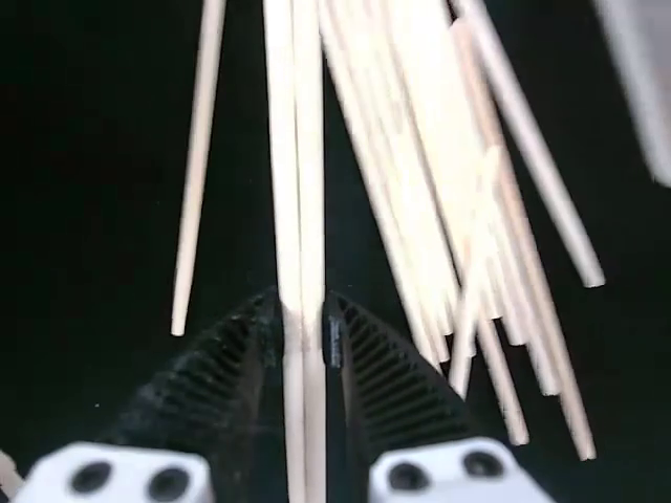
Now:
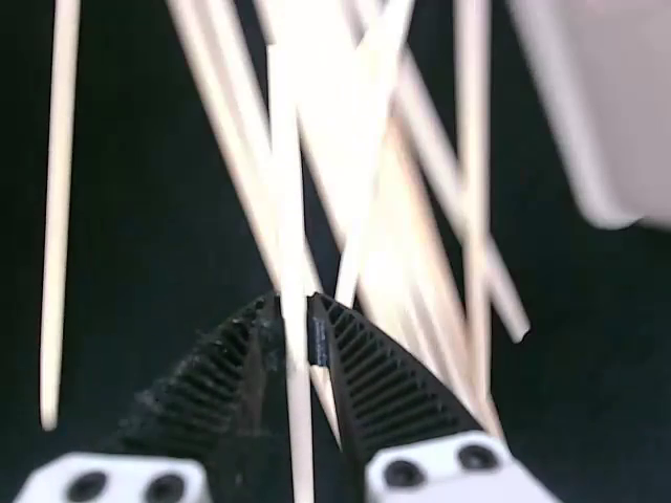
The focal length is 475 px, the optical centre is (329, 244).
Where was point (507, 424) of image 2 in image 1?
[580, 364]
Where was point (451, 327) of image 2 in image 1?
[528, 269]
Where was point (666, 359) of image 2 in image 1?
out of view
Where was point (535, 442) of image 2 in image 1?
[606, 383]
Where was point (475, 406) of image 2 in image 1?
[550, 345]
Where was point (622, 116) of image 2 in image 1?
out of view
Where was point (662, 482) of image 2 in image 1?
out of view
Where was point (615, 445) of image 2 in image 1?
out of view
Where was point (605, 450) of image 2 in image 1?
out of view
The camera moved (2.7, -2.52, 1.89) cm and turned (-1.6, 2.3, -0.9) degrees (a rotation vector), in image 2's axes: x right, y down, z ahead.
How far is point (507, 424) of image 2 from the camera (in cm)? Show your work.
Match in image 1: (580, 364)
Lens distortion: small
Without the rotation = (580, 364) rotated by (1.6, -2.3, 0.9) degrees = (553, 351)
Parallax in y = 351 − 424 = -73 px
Pixels from centre = 351 − 244 = 107 px
Depth = (focal length × move down − pixels from centre × move ahead) / parallax = (475 × (-2.52) − 107 × 1.89) / (-73) = (-1197 − 202.23) / (-73) = -1399.23 / (-73) = 19.2 cm
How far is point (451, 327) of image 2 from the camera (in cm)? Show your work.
Match in image 1: (528, 269)
Lens distortion: small
Without the rotation = (528, 269) rotated by (1.6, -2.3, 0.9) degrees = (505, 258)
Parallax in y = 258 − 327 = -69 px
Pixels from centre = 258 − 244 = 14 px
Depth = (focal length × move down − pixels from centre × move ahead) / parallax = (475 × (-2.52) − 14 × 1.89) / (-69) = (-1197 − 26.46) / (-69) = -1223.46 / (-69) = 17.7 cm
